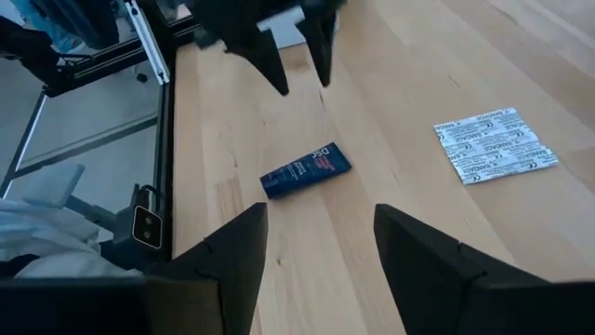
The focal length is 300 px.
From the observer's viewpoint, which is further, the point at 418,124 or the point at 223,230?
the point at 418,124

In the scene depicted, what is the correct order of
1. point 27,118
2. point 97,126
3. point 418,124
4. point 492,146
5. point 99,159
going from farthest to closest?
point 27,118, point 97,126, point 99,159, point 418,124, point 492,146

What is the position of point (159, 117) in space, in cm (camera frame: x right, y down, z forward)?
(-22.8, -8.1, 50.2)

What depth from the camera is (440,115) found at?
14.26 inches

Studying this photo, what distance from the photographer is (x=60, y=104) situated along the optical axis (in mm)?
2301

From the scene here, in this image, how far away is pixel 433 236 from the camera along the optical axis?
0.079 metres

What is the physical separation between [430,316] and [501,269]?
20mm

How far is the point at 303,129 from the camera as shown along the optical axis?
407mm

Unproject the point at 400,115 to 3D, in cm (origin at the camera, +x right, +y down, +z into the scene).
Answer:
(13.0, -6.3, 37.8)

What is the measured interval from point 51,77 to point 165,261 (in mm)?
530

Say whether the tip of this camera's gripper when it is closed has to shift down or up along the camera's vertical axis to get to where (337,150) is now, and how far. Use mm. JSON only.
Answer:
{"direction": "up", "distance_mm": 38}

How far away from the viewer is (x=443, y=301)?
6.6 centimetres

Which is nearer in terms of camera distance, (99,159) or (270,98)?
(270,98)

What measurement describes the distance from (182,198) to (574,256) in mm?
410

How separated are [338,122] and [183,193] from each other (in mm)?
226

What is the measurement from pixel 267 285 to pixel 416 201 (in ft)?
0.576

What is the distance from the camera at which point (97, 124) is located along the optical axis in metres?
2.024

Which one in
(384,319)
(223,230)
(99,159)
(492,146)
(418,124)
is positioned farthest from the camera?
(99,159)

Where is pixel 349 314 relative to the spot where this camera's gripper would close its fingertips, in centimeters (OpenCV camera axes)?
(3.7, 11.4, 16.1)

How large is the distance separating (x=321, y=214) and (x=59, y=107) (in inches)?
107.60

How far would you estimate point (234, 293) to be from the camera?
6.7 cm

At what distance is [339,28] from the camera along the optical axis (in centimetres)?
51.3

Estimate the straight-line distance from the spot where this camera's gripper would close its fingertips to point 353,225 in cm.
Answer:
21.6

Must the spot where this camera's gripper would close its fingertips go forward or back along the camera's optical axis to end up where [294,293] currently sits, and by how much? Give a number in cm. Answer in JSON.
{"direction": "forward", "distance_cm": 18.4}

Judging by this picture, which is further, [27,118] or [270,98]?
[27,118]

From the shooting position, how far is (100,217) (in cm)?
81.9

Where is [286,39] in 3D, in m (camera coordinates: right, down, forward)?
(-0.016, -0.213, 0.508)
